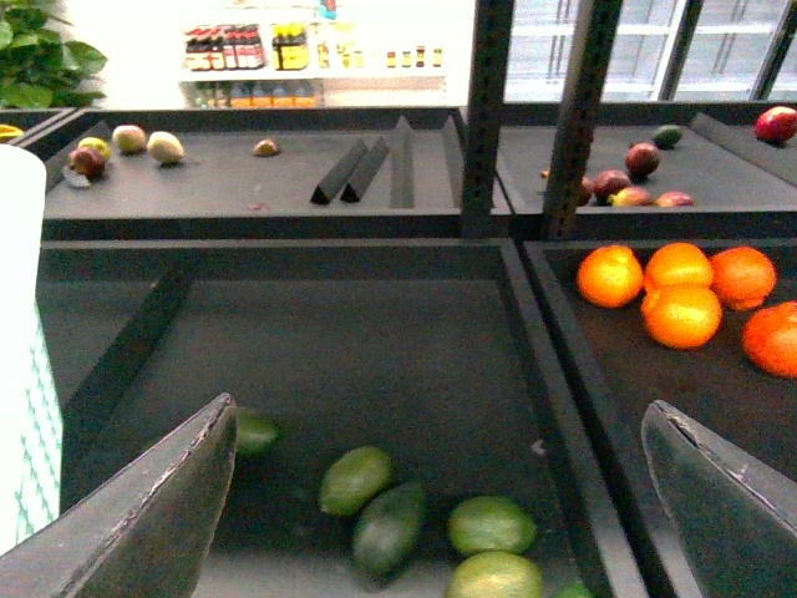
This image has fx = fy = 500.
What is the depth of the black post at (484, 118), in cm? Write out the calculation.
True size ≈ 5.0 cm
Opposite edges: (468, 117), (501, 120)
Apparent size = √((501 - 468)² + (120 - 117)²) = 33 px
Distance = focal length × true size / apparent size = 500 × 5.0 / 33 = 75.8 cm
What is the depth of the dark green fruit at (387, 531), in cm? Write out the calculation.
True size ≈ 9.3 cm
Opposite edges: (366, 574), (411, 483)
Apparent size = √((411 - 366)² + (574 - 483)²) = 102 px
Distance = focal length × true size / apparent size = 500 × 9.3 / 102 = 45.6 cm
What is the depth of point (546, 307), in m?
0.716
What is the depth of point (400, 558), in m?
0.454
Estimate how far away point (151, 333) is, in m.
0.765
